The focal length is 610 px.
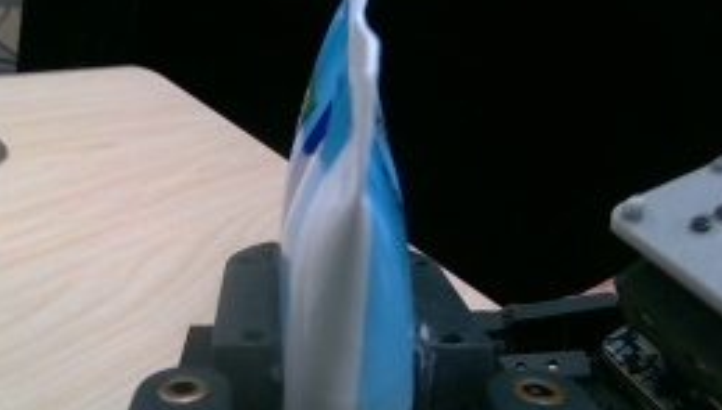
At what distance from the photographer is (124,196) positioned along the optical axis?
0.404 meters

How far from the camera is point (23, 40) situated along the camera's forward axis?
1273mm

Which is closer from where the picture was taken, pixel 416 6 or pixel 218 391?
pixel 218 391

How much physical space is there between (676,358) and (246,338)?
159 mm

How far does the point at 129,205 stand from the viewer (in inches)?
15.71

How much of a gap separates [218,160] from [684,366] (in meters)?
0.396

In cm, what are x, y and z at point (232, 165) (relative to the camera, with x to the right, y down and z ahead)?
(-11.0, -3.3, 51.2)

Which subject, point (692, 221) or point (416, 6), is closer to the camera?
point (692, 221)

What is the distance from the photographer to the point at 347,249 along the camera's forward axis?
7.1cm

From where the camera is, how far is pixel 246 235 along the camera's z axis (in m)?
0.435

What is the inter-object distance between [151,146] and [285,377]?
439 mm

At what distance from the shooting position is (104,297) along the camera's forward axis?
0.317 metres

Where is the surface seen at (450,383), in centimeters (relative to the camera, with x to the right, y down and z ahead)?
(1.1, 2.3, 7.9)

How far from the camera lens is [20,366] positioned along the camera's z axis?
255 mm

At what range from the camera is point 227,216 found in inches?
17.50

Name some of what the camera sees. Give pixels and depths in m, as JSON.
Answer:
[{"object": "tube", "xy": [349, 285], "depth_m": 0.071}]

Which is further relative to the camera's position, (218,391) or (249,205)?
(249,205)

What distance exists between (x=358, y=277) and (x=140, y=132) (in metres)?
0.461
